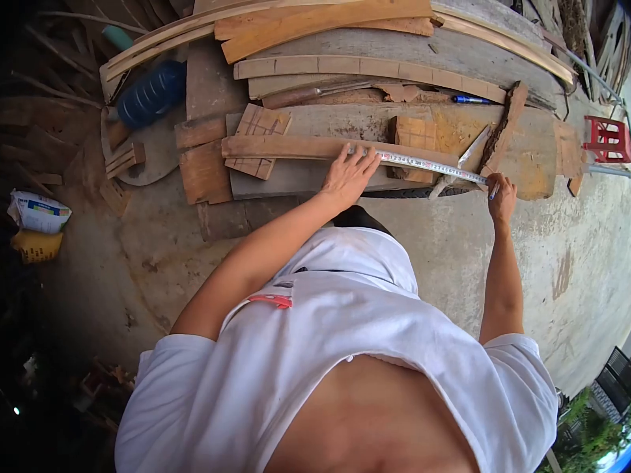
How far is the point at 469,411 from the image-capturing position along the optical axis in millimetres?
112

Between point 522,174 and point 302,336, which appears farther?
point 522,174

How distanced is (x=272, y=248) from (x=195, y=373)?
0.19m

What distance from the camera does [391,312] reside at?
183mm

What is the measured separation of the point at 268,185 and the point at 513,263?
55.9cm

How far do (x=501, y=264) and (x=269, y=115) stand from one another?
0.56 m

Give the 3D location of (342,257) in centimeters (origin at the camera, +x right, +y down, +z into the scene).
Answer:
(4.0, 3.1, 35.8)

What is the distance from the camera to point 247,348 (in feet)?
0.53

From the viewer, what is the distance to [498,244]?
37.8 cm

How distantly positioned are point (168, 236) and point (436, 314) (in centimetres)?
155.1

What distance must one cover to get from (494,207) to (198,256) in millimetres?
1572

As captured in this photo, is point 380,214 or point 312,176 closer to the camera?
point 312,176

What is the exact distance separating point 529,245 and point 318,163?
1.61 m

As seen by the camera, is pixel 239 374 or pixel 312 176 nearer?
pixel 239 374

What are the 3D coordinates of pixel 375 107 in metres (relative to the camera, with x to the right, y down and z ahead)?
(0.140, -0.309, 0.510)

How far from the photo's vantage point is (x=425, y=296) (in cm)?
133.0

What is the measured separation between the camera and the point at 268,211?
2.072 feet

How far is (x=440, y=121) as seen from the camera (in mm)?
509

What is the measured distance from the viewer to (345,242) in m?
0.38

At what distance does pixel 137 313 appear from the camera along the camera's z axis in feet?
5.00

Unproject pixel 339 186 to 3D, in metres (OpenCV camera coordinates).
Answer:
(0.043, -0.089, 0.429)

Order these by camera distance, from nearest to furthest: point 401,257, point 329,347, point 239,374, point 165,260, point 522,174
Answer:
point 239,374 → point 329,347 → point 401,257 → point 522,174 → point 165,260

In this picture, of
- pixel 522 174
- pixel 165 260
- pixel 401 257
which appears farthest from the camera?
pixel 165 260
